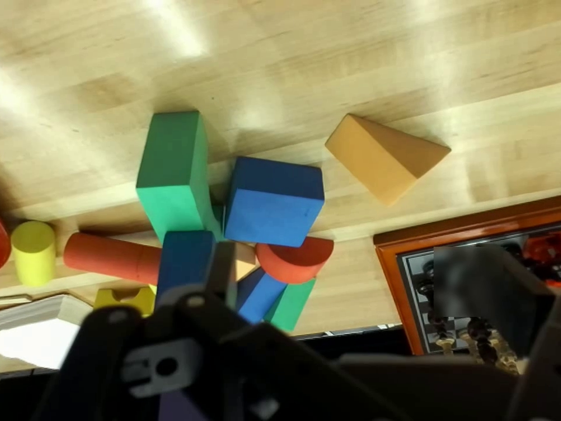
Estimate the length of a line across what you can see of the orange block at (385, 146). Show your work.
Real size ≈ 6.7 cm
Endpoints: (355, 116), (417, 178)
Size in pixels = √((417 − 355)² + (178 − 116)²) = 88 px
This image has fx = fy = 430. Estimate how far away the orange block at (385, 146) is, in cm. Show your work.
Distance from the camera = focal length × real size / size in pixels = 430 × 6.7 / 88 = 32.7 cm
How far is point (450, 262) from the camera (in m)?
0.465
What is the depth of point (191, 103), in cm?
31.9
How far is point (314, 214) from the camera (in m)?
0.368
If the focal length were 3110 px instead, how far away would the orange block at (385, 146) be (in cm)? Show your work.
Distance from the camera = focal length × real size / size in pixels = 3110 × 6.7 / 88 = 236.8 cm
